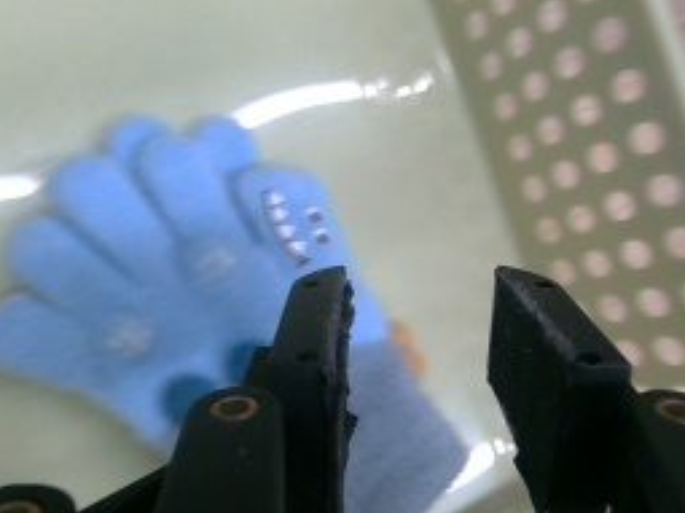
estimated depth of the spot at (675,30)	26.7 cm.
measured distance the blue glove at (205,280) to the spot at (675,30)	24.5 cm.
shallower of the spot at (377,146) and the spot at (654,189)	The spot at (654,189).
distance from camera to the blue glove at (205,280)	16.8 cm.
the spot at (138,444) distance to camera	17.0 cm.
